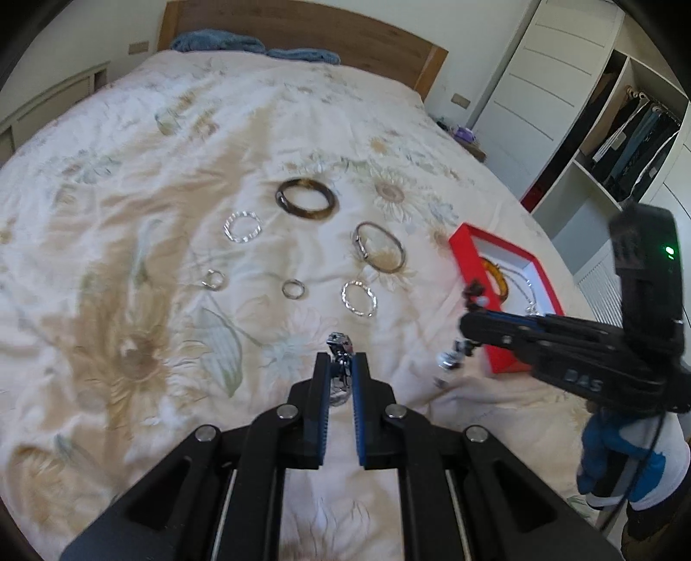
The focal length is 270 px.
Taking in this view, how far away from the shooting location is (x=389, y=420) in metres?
0.075

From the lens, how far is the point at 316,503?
0.427 ft

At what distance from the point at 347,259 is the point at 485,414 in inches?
8.44

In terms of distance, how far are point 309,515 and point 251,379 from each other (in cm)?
10.6

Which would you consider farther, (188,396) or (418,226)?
(418,226)

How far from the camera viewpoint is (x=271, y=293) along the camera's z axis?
22.7cm

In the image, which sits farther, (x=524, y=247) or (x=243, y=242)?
(x=524, y=247)

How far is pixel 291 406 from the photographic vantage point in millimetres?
82

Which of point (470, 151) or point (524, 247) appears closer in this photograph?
point (524, 247)

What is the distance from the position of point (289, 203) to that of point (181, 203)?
12.9cm

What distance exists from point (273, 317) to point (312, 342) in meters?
0.039

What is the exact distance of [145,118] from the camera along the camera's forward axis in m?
0.338

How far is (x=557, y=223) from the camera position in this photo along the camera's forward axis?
1.389 m

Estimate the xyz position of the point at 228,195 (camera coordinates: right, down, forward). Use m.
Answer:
(-0.135, -0.113, 0.282)

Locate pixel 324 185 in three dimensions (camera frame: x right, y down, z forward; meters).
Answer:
(-0.023, -0.145, 0.345)

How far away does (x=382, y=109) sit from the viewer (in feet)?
2.773

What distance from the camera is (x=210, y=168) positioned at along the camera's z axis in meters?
0.274
